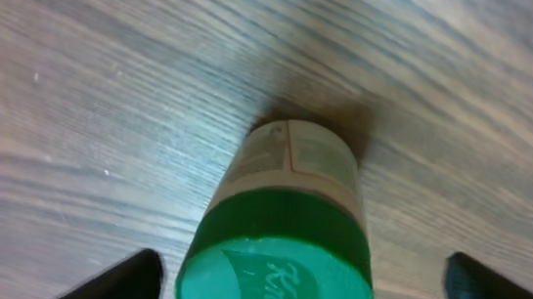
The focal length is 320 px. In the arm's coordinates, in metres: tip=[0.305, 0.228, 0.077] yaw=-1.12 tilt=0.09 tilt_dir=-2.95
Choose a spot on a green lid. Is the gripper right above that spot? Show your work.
Green lid: at (277, 273)
Where the gripper would land: (309, 267)
Error right in the image ≈ -0.009 m
Error up in the image ≈ 0.005 m
Image right, in the arm's axes = (cos(yaw), sin(yaw)) = (cos(-1.12), sin(-1.12)) = (0.436, -0.900)
Image up, in the arm's axes = (-sin(yaw), cos(yaw)) = (0.900, 0.436)
Move = error right × image right + error up × image up = -0.009 × (0.436, -0.900) + 0.005 × (0.900, 0.436) = (0.001, 0.010) m
Goal = tip + move = (0.305, 0.228) + (0.001, 0.010) = (0.306, 0.238) m
Length of the move = √(0.001² + 0.010²) = 0.010 m
Lined up (within 0.02 m)? 0.010 < 0.02, so yes
